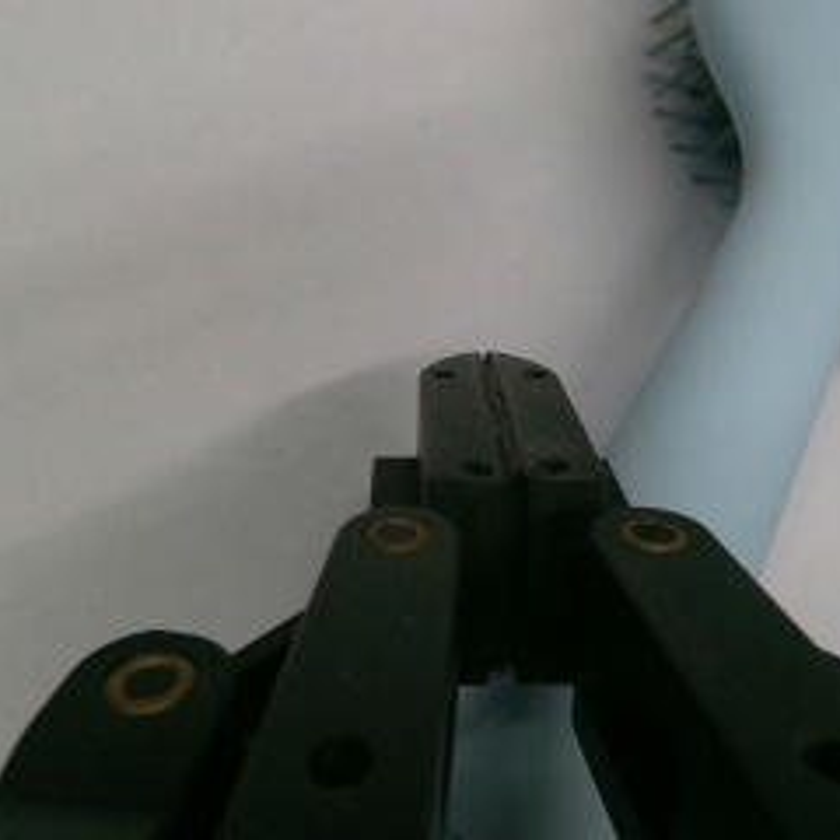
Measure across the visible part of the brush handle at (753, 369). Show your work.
Real size ≈ 2.2 cm
Endpoints: (672, 337), (819, 395)
Apparent size = √((819 - 672)² + (395 - 337)²) = 158 px
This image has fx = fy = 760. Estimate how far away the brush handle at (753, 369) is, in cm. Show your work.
Depth = focal length · real size / apparent size = 760 · 2.2 / 158 = 10.6 cm
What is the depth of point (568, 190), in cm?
13.0
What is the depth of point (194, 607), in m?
0.109
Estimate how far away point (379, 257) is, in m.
0.123
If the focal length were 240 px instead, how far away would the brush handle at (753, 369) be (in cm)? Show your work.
Depth = focal length · real size / apparent size = 240 · 2.2 / 158 = 3.3 cm
